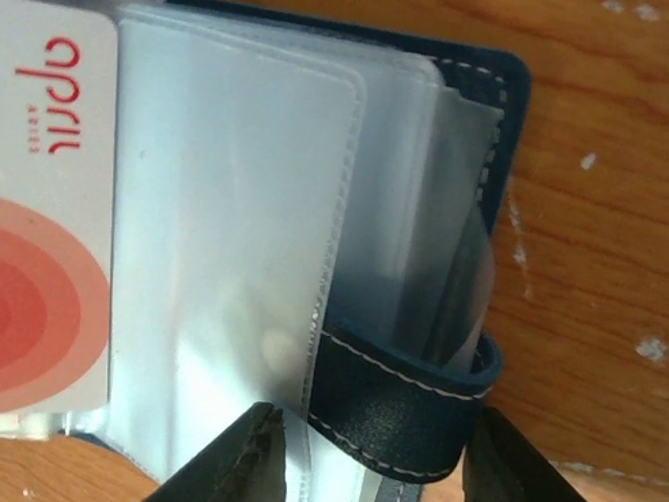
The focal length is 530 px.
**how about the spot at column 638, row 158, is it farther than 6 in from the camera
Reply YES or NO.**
NO

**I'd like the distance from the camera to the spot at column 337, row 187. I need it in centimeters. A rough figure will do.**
8 cm

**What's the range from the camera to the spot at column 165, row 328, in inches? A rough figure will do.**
4 in

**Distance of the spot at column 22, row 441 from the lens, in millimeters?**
150 mm

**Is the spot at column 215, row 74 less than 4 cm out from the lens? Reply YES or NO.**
NO

